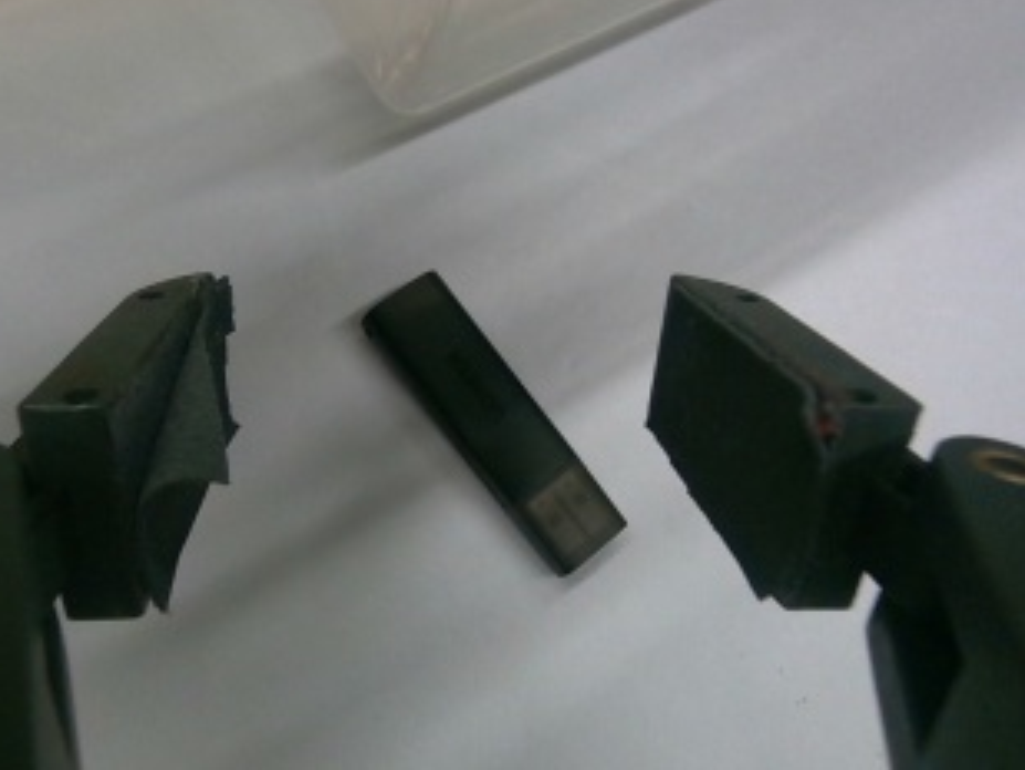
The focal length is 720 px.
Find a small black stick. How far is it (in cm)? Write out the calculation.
Pixel: (495, 419)
Edge pixels: (393, 294), (595, 549)
Size in pixels = √((595 - 393)² + (549 - 294)²) = 325 px
Real size ≈ 6.0 cm
Depth = focal length · real size / size in pixels = 720 · 6.0 / 325 = 13.3 cm
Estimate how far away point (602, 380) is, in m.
0.15
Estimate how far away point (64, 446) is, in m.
0.07
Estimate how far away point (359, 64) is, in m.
0.16
